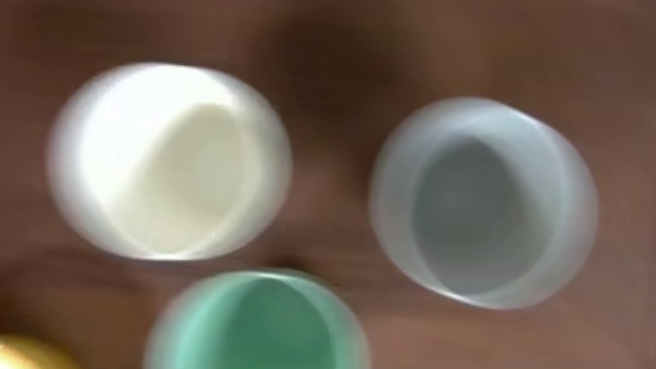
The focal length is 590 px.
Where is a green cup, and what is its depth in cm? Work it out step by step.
Position in the image: (255, 357)
Edges: (146, 368), (367, 368)
Size in the image = 367 - 146 = 221 px
Actual size ~ 11.9 cm
Depth = focal length * actual size / size in the image = 590 * 11.9 / 221 = 31.8 cm
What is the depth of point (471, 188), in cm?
31.2
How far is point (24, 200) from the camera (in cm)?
31.2
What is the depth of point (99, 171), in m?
0.241
